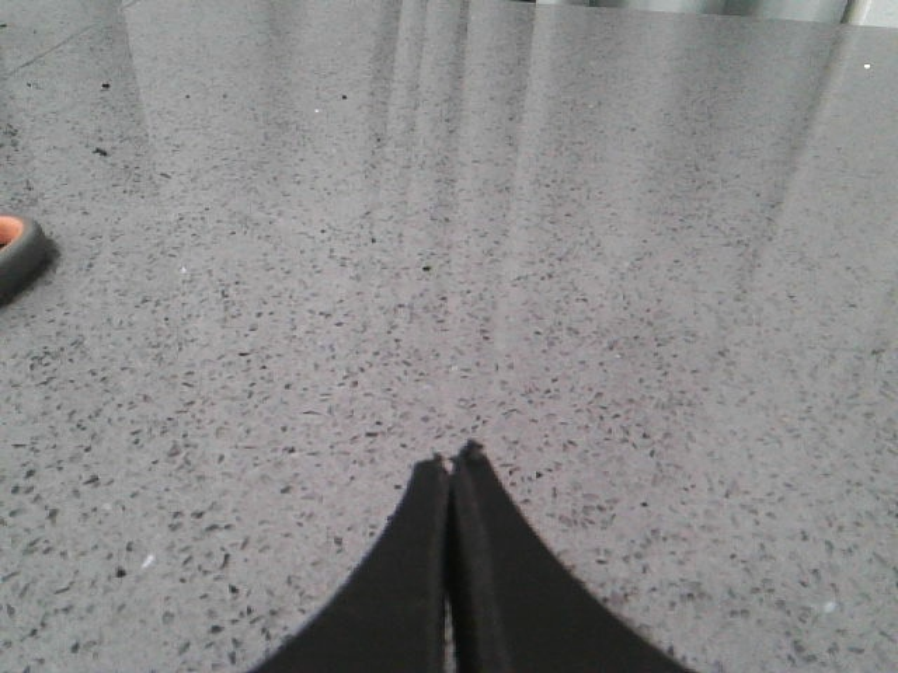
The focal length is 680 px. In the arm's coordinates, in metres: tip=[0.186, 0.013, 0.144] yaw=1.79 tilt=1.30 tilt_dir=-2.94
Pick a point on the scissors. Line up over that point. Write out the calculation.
Scissors: pixel (20, 253)
Going straight down, the gripper lands at: (455, 637)
Error right in the image: about -0.139 m
Error up in the image: about 0.123 m
Image right, in the arm's axes = (cos(yaw), sin(yaw)) = (cos(1.79), sin(1.79)) = (-0.217, 0.976)
Image up, in the arm's axes = (-sin(yaw), cos(yaw)) = (-0.976, -0.217)
Move = error right * image right + error up * image up = -0.139 * (-0.217, 0.976) + 0.123 * (-0.976, -0.217) = (-0.090, -0.162) m
Goal = tip + move = (0.186, 0.013) + (-0.090, -0.162) = (0.096, -0.149) m
Length of the move = sqrt((-0.090)^2 + (-0.162)^2) = 0.185 m
Already lined up (within 0.02 m)? 0.185 >= 0.02, so no
